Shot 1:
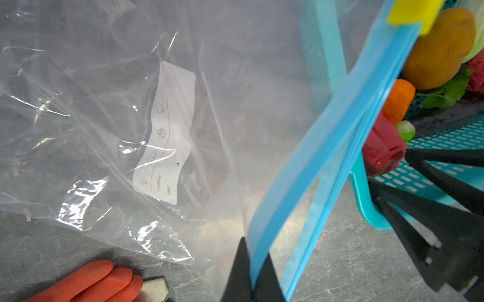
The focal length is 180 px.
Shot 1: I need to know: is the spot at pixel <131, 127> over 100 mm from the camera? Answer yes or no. yes
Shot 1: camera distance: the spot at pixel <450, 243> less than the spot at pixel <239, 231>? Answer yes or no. yes
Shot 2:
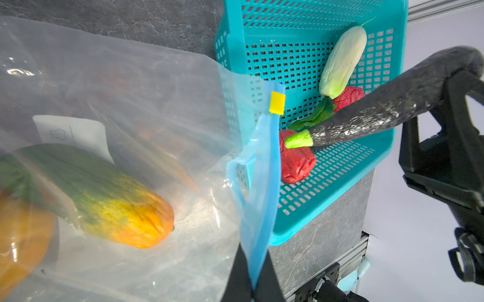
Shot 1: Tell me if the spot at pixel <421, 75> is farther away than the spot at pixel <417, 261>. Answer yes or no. yes
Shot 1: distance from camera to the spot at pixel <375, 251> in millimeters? I'd estimate 295 mm.
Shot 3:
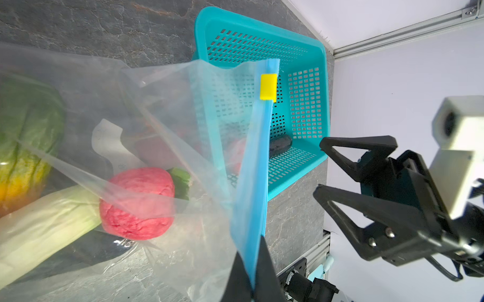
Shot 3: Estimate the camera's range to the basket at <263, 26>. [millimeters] Estimated at 267 mm.
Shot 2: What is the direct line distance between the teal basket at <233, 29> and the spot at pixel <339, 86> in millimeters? They're about 256 mm apart.
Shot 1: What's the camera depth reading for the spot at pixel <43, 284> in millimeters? Somewhere near 232 mm.
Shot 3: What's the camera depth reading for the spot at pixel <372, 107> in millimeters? The depth is 655 mm.
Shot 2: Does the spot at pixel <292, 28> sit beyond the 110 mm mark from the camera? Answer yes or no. yes
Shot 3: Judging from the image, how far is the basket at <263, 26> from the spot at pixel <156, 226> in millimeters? 290 mm
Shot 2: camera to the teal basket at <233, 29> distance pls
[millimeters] I'd say 127 mm.
